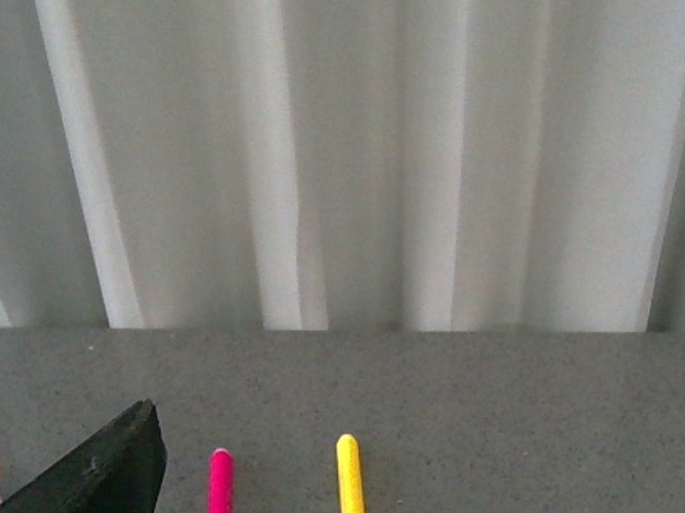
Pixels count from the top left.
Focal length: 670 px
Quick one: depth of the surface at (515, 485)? 463 millimetres.
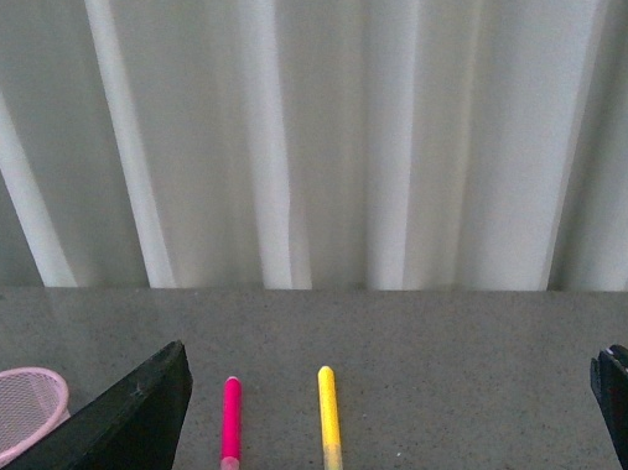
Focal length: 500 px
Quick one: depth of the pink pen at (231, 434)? 429 millimetres.
